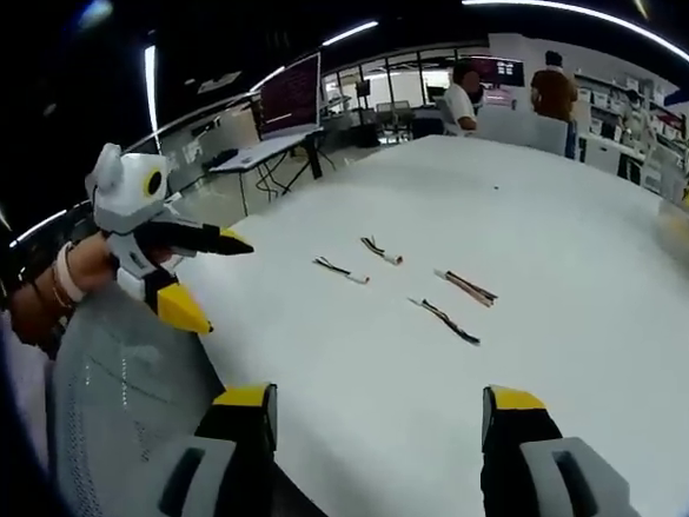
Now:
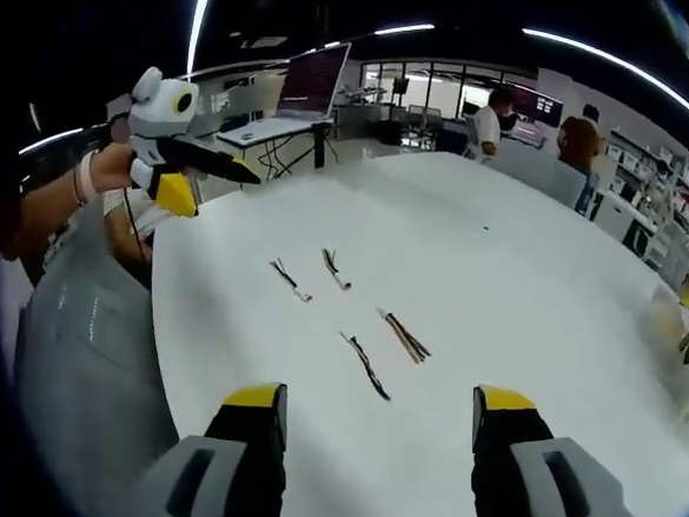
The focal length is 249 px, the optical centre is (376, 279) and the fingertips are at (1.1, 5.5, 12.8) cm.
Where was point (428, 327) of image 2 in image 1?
[486, 276]
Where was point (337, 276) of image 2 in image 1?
[385, 255]
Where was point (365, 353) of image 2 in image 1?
[441, 311]
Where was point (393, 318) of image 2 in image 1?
[452, 275]
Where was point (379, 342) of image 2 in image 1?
[448, 297]
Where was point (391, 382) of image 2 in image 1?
[473, 327]
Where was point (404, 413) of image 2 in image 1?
[496, 351]
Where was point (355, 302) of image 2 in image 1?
[411, 271]
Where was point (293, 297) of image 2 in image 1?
[350, 283]
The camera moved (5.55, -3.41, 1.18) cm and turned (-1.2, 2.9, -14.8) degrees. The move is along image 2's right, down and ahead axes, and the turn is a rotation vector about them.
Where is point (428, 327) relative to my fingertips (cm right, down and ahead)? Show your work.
Match in image 1: (486, 276)
Lens distortion: too large to triangulate
Estimated depth: about 27.8 cm
Right of the camera: about 6.0 cm
Down from the camera: about 5.5 cm
From the fingertips = (right, down, depth) - fingertips = (6.0, 5.5, 27.8) - (1.1, 5.5, 12.8) = (4.9, 0.0, 15.0) cm
Between the fingers? no
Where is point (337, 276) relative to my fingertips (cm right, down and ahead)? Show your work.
Match in image 1: (385, 255)
Lens distortion: small
Corrected for the turn = (385, 255) rotated by (1.2, -2.9, 14.8) degrees = (379, 251)
Disparity in x = 379 - 337 = 42 px
Pixels from centre = 379 - 376 = 3 px
Depth = (focal length * move right - pixels from centre * move ahead) / disparity = (249 * 5.55 - 3 * 1.18) / 42 = (1381.95 - 3.54) / 42 = 1378.41 / 42 = 32.8 cm
Right of the camera = (x - centre x) * depth / focal length = (337 - 376) * 32.8 / 249 = -5.1 cm
Down from the camera = (y - centre y) * depth / focal length = (276 - 279) * 32.8 / 249 = -0.4 cm
From the fingertips = (right, down, depth) - fingertips = (-5.1, -0.4, 32.8) - (1.1, 5.5, 12.8) = (-6.2, -5.9, 20.0) cm
Between the fingers? no
